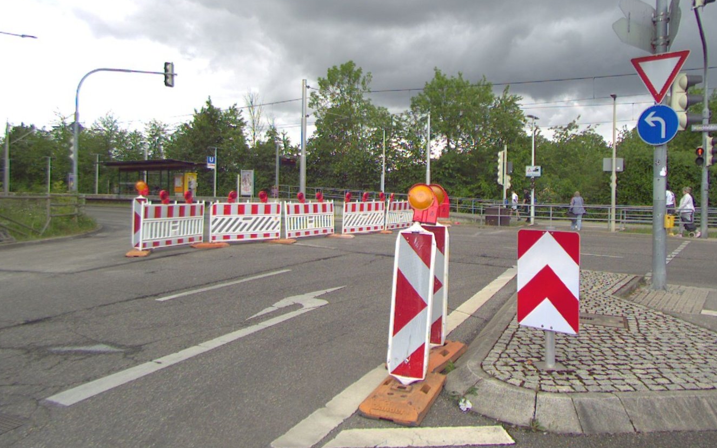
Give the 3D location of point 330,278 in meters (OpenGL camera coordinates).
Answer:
(-0.46, -0.84, -8.61)

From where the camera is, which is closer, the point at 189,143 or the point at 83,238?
the point at 83,238

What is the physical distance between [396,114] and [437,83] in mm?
4122

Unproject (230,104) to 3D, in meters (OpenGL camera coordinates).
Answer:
(-13.74, 12.34, -56.38)

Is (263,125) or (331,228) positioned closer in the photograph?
(331,228)

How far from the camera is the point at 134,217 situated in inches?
448

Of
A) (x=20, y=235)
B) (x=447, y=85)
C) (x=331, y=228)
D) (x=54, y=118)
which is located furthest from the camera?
(x=54, y=118)

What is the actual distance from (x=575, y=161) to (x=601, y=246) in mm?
28993

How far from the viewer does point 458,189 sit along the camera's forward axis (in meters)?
39.4

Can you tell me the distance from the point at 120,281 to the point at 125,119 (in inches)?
2853

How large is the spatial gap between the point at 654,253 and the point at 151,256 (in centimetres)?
1099

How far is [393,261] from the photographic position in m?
4.03

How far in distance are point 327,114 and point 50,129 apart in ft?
180

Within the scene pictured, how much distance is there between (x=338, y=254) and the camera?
37.5 feet

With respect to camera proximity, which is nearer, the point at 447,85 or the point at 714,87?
the point at 447,85

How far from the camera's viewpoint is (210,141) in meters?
54.9

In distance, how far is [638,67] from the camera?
8109mm

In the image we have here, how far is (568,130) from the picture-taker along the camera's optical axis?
4222 cm

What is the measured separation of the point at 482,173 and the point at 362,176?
10478 mm

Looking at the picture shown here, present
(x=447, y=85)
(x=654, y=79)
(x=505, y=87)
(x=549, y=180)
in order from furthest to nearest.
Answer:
(x=505, y=87), (x=447, y=85), (x=549, y=180), (x=654, y=79)

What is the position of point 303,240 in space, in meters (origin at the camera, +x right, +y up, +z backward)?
(-1.46, -0.41, -14.08)

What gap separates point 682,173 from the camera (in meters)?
31.8

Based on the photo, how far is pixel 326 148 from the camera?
47.3 meters
